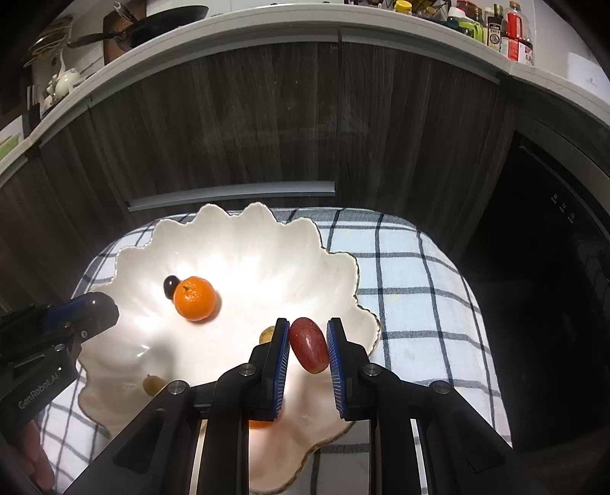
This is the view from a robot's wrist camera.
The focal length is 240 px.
Prompt: How far is the surface at [248, 148] from where the picture was taken in centimeters?
Response: Around 43.7cm.

Prompt: Tell me the distance between the camera and the surface at [352, 102]. (in centimeters)
Response: Roughly 36.1cm from the viewpoint.

Prompt: Would the surface at [338, 124] be more than 20cm from the camera in this shot?
Response: Yes.

Prompt: whether the surface at [157, 150] is farther from the viewer than the surface at [115, 246]
Response: Yes.

Prompt: the depth at the surface at [417, 91] in centimeters?
Response: It's roughly 32.7cm from the lens.

Prompt: is the surface at [120, 169] closer than 70cm to the camera
Response: Yes.

